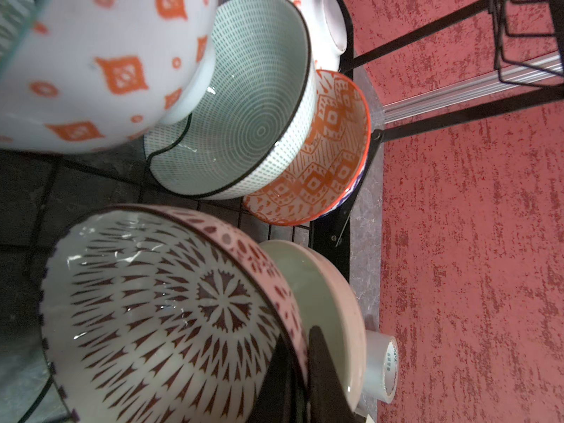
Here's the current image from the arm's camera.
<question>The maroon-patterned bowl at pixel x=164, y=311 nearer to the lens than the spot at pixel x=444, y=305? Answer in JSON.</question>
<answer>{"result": true}</answer>
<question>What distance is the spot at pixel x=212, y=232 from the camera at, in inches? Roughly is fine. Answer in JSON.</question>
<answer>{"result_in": 3}</answer>
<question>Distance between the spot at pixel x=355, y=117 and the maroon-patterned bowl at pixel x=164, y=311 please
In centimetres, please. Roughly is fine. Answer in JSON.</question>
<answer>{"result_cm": 16}</answer>
